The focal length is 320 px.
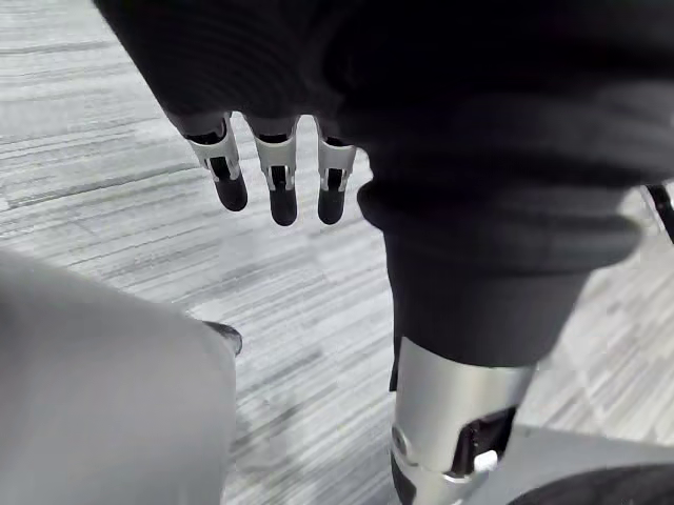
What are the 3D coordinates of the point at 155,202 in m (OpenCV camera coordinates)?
(-0.349, -0.111, 0.587)

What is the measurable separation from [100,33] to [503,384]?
905 millimetres

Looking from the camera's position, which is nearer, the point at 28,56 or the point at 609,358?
the point at 28,56

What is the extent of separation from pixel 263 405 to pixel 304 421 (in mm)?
82

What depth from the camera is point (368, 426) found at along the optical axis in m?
0.628

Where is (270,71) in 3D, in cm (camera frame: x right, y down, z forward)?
(-1.5, -3.8, 6.3)

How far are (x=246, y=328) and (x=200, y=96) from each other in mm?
556

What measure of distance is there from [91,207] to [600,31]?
0.691m

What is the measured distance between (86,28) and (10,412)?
799mm

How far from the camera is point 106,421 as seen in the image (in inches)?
6.49

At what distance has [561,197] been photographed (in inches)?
1.83

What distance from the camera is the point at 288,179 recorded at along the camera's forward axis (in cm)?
17.6

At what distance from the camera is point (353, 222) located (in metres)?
0.742

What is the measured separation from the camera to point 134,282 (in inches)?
21.30

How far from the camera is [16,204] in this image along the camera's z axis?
50.5 cm

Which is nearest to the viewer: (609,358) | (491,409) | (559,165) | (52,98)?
(559,165)

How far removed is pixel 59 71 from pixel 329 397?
78.8cm

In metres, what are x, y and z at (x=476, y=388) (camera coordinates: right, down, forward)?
(0.026, 0.025, 0.063)

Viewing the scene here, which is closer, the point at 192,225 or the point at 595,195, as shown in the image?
the point at 595,195

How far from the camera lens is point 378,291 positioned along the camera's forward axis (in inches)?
28.32

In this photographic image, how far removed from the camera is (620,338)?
1.028 meters

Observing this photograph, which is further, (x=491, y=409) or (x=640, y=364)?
(x=640, y=364)

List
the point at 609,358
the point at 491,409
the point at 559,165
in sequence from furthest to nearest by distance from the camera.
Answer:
the point at 609,358
the point at 491,409
the point at 559,165
